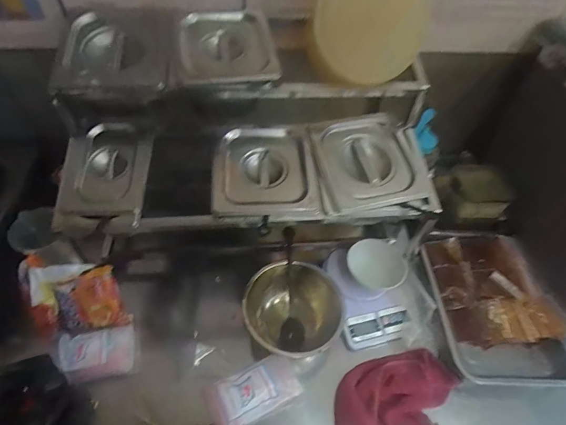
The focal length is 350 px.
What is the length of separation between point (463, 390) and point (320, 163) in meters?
0.451

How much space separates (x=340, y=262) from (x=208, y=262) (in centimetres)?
27.0

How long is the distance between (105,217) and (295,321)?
346 mm

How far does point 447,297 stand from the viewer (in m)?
0.666

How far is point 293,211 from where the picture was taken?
512mm

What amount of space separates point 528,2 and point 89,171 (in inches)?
33.03

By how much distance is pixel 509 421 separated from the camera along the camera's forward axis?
0.539 metres

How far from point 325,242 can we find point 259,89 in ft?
1.065

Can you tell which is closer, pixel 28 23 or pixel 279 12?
pixel 28 23

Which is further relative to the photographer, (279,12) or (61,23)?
(279,12)

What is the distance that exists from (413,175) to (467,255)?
267 mm

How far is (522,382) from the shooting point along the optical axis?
56.2 centimetres

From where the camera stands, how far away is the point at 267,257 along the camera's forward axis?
716 mm

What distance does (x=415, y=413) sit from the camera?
1.772ft

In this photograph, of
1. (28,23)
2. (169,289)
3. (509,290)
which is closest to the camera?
(28,23)

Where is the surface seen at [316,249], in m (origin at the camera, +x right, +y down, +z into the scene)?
(0.070, 0.076, 0.711)

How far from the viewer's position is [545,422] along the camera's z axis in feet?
1.745

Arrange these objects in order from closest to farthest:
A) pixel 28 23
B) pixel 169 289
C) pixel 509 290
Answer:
pixel 28 23, pixel 509 290, pixel 169 289

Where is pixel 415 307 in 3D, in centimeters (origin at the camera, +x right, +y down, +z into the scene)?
(24.4, 17.4, 63.6)

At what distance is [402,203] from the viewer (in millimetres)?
535

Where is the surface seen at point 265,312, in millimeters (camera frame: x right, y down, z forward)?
(-31, 184, 637)

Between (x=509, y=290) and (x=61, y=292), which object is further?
(x=509, y=290)

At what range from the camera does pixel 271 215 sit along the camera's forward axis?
0.511 metres
